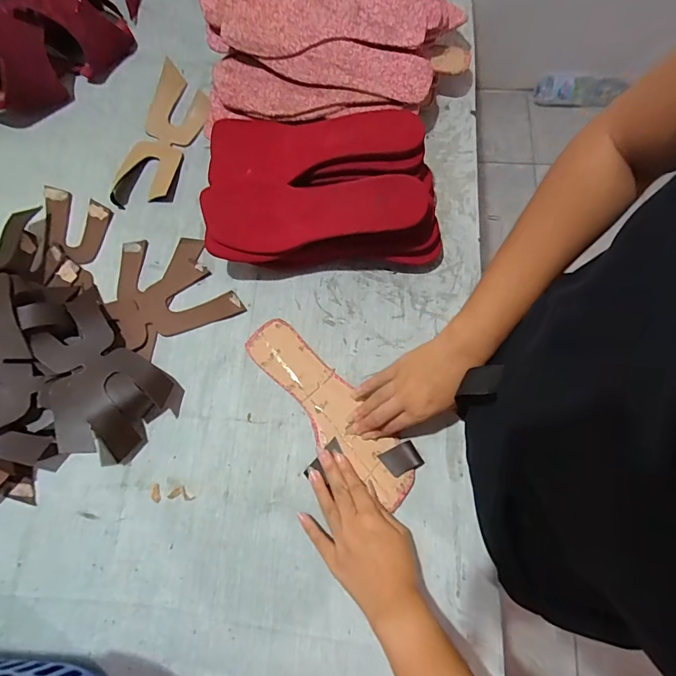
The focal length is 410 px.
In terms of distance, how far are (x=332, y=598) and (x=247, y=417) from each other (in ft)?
0.659

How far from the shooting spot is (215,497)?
0.433 metres

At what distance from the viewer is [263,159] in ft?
1.530

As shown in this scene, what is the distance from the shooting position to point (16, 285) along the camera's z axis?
442 mm

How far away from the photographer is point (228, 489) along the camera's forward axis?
1.425 ft

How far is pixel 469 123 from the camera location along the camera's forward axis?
551 millimetres

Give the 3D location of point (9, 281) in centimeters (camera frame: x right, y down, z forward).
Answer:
(-34.6, -5.9, 43.7)

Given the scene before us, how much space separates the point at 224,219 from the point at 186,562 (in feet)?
1.171

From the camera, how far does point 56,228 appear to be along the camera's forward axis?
51.7 centimetres

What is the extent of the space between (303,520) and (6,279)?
399 mm

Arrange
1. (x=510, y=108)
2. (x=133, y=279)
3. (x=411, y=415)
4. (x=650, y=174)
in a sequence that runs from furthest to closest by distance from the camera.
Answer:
(x=510, y=108) > (x=133, y=279) > (x=411, y=415) > (x=650, y=174)

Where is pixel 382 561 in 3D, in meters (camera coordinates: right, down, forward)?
(0.038, 0.193, 0.359)

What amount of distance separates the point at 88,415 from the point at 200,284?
187mm

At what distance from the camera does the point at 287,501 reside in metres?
0.433

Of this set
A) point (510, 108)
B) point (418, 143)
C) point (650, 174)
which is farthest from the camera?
point (510, 108)

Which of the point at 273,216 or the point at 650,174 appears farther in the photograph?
the point at 273,216

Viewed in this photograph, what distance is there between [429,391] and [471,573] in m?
0.189

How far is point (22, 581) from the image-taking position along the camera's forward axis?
1.373 feet

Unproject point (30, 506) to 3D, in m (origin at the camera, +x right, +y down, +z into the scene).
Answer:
(-0.322, 0.176, 0.434)

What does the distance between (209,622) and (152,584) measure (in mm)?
69

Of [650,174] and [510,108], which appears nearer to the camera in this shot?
[650,174]

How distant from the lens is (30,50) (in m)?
0.522

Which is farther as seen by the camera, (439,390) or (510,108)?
(510,108)
